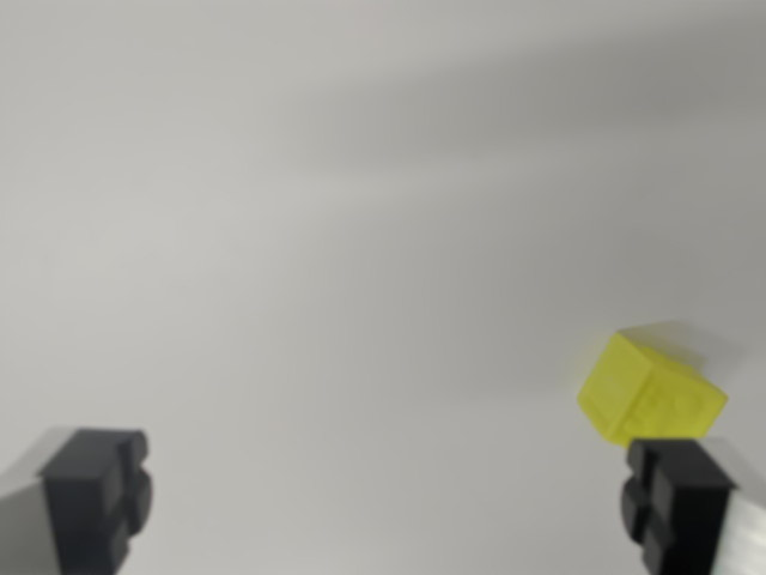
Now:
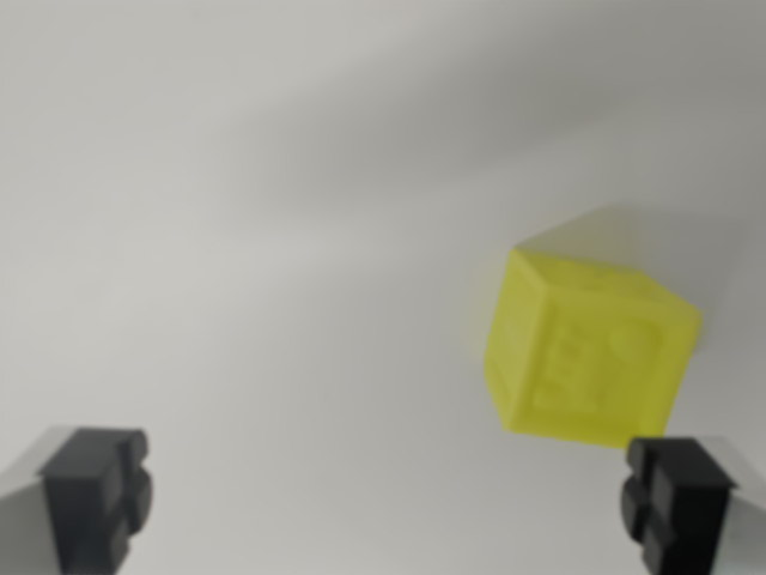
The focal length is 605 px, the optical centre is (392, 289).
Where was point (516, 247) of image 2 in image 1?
[618, 331]
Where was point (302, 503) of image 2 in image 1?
[435, 463]
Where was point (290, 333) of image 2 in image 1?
[464, 352]
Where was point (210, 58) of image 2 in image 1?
[472, 180]
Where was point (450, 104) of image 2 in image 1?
[602, 240]
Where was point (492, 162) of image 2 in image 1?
[617, 278]
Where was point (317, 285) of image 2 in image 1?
[490, 327]
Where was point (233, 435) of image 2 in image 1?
[407, 408]
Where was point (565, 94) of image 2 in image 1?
[669, 250]
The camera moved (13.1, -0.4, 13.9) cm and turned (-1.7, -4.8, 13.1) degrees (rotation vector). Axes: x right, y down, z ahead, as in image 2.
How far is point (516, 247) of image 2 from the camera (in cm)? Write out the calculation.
Same point in image 1: (618, 331)
Lens distortion: small
Corrected for the turn = (618, 331) rotated by (1.7, 4.8, -13.1) degrees = (679, 254)
Parallax in x = 679 − 516 = 163 px
Pixels from centre = 679 − 392 = 287 px
Depth = (focal length × move right − pixels from centre × move ahead) / parallax = (605 × 13.1 − 287 × 13.9) / 163 = (7925.5 − 3989.3) / 163 = 3936.2 / 163 = 24.1 cm
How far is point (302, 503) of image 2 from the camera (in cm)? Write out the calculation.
Same point in image 1: (435, 463)
Lens distortion: small
Corrected for the turn = (435, 463) rotated by (1.7, 4.8, -13.1) degrees = (522, 426)
Parallax in x = 522 − 302 = 220 px
Pixels from centre = 522 − 392 = 130 px
Depth = (focal length × move right − pixels from centre × move ahead) / parallax = (605 × 13.1 − 130 × 13.9) / 220 = (7925.5 − 1807) / 220 = 6118.5 / 220 = 27.8 cm
